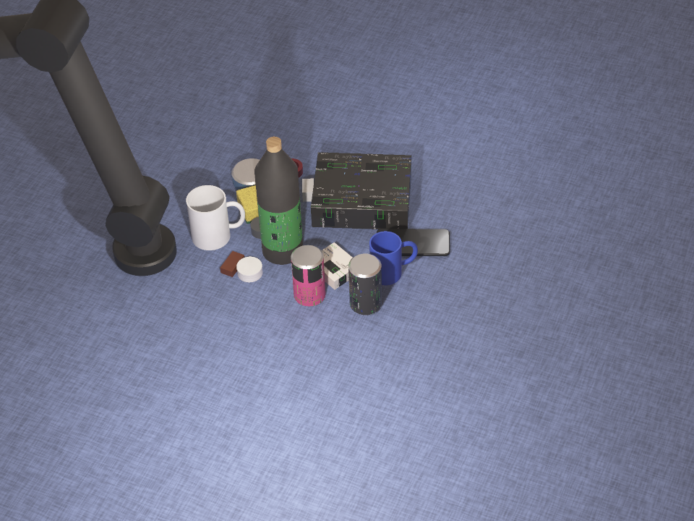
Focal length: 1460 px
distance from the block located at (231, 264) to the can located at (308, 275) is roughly twenty-two centimetres
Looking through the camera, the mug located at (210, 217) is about three hundred six centimetres away.
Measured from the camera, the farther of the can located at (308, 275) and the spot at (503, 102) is the spot at (503, 102).
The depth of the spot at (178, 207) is three hundred twenty-two centimetres.
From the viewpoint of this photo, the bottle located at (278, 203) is two hundred ninety-six centimetres away.
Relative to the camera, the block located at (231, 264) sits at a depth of three hundred eight centimetres.
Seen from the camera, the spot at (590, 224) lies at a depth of three hundred fifteen centimetres.
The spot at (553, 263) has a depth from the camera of three hundred eight centimetres.
